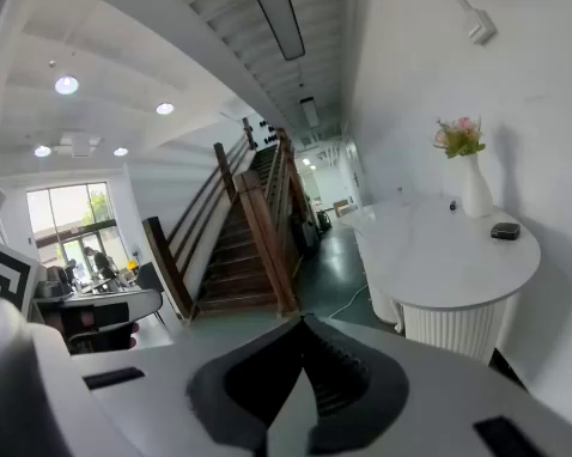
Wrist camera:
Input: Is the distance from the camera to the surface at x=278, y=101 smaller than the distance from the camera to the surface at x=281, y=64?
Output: No
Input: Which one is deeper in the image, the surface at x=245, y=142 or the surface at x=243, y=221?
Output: The surface at x=245, y=142
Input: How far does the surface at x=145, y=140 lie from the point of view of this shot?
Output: 4.43 m
